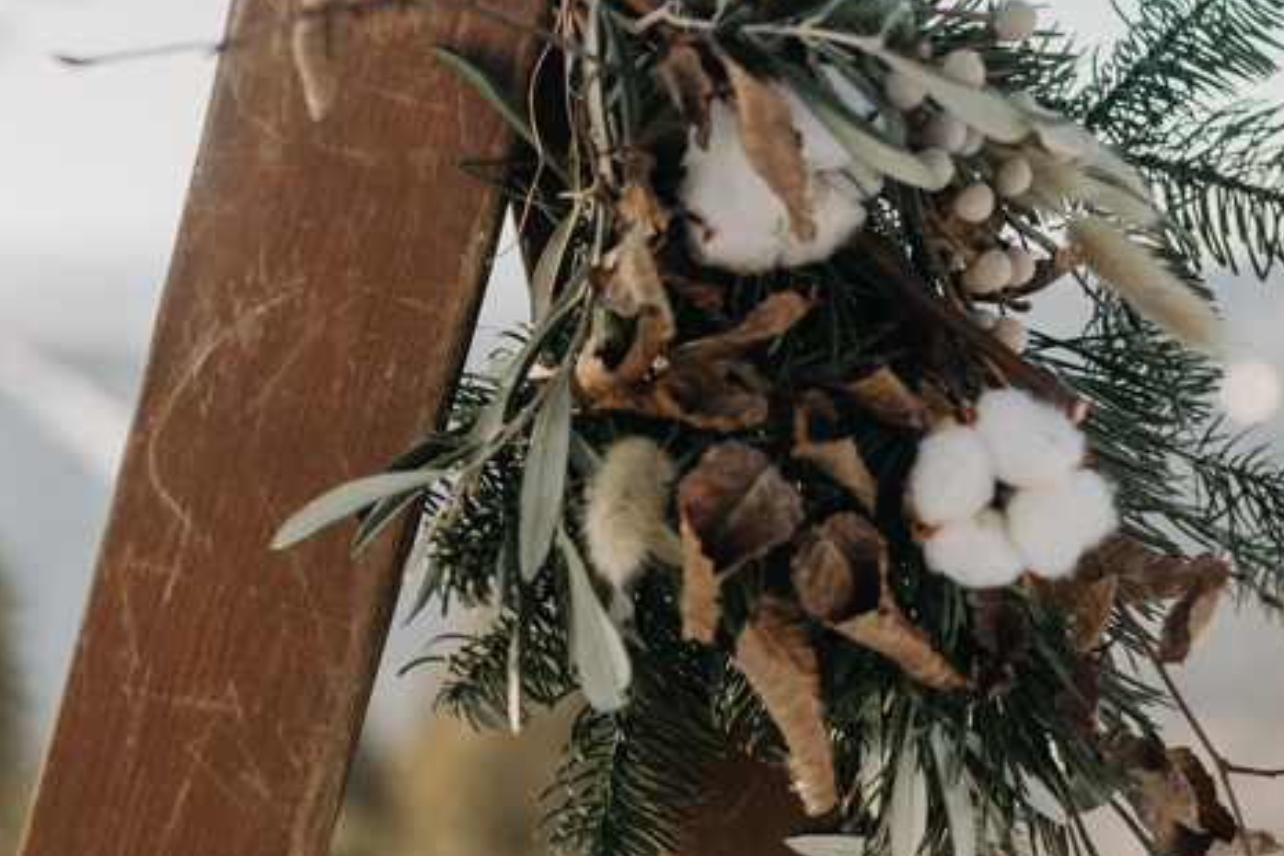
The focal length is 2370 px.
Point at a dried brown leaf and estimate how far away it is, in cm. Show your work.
Pixel: (791, 697)
Opposite edges: (766, 597), (824, 813)
Apparent span = √((824 - 766)² + (813 - 597)²) = 224 px
Actual span ≈ 5.8 cm
Depth = focal length × actual span / apparent span = 2370 × 5.8 / 224 = 61.4 cm
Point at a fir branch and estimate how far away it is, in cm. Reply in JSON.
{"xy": [1199, 34], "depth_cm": 69.9}
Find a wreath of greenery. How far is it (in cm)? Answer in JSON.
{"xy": [898, 415], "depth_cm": 64.5}
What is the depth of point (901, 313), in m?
0.673
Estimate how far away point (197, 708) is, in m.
0.726
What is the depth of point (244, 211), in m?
0.712
